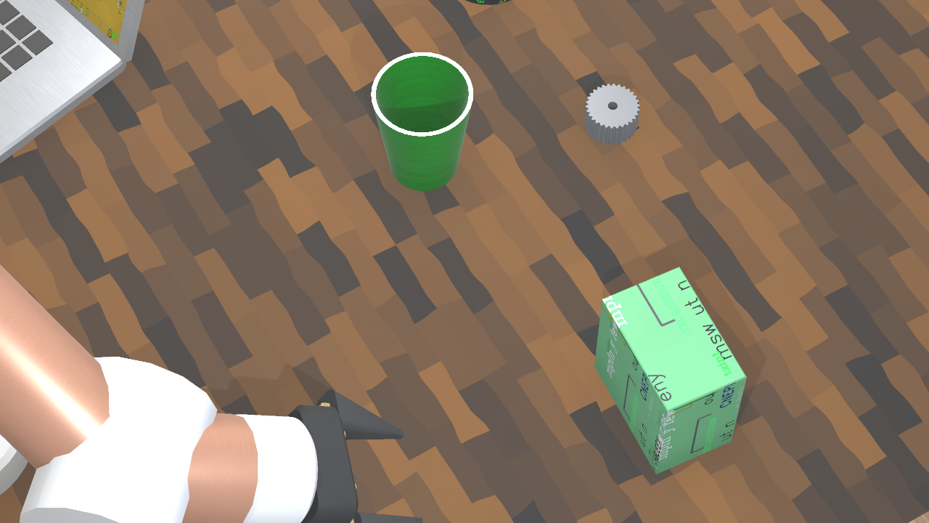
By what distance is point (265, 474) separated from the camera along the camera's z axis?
124.5 centimetres

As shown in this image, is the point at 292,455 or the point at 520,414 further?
the point at 520,414

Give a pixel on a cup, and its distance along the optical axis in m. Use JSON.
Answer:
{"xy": [422, 107], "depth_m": 1.545}

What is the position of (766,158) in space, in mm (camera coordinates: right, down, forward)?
(214, -73, 1563)

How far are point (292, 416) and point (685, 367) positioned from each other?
0.252 meters

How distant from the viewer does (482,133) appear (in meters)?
1.573

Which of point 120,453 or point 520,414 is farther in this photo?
point 520,414

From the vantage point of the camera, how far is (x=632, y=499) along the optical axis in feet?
4.685

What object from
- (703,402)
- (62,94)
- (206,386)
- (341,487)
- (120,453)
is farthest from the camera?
(62,94)

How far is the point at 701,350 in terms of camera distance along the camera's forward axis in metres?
1.379

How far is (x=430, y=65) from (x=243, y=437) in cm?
36.6

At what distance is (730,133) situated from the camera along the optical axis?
61.95 inches

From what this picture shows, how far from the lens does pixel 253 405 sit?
1462 millimetres

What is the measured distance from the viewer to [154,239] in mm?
1527

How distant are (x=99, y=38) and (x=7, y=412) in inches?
18.64

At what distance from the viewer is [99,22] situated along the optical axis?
1589mm

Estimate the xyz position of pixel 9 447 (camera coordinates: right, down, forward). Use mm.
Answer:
(-291, 119, 1406)

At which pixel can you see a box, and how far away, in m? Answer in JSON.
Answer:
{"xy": [668, 370], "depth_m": 1.372}

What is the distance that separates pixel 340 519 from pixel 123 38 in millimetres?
467
